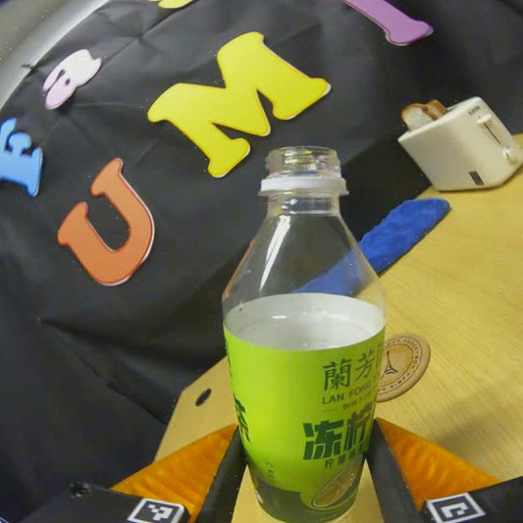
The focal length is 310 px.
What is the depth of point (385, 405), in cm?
26.2
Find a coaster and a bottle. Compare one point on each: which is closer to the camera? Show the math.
Coaster: pixel (404, 366), depth ≈ 28.1 cm
Bottle: pixel (304, 294), depth ≈ 9.6 cm
Depths: 9.6 < 28.1
Answer: bottle
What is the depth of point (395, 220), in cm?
55.9
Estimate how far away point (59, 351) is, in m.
0.651
